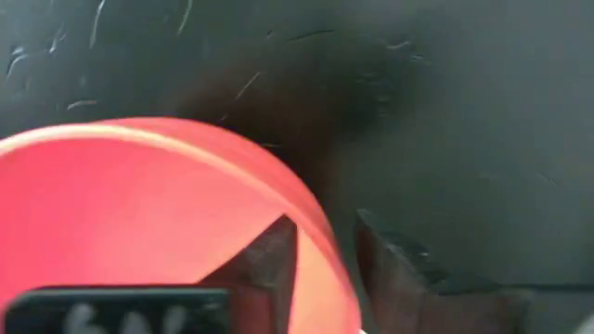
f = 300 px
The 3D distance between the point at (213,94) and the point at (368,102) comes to 73mm.
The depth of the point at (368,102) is 139mm.
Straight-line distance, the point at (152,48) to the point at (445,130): 140mm.
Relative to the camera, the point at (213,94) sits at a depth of 141mm.
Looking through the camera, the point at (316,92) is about 139mm away.
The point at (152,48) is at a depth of 133mm.
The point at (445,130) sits 144mm from the camera.
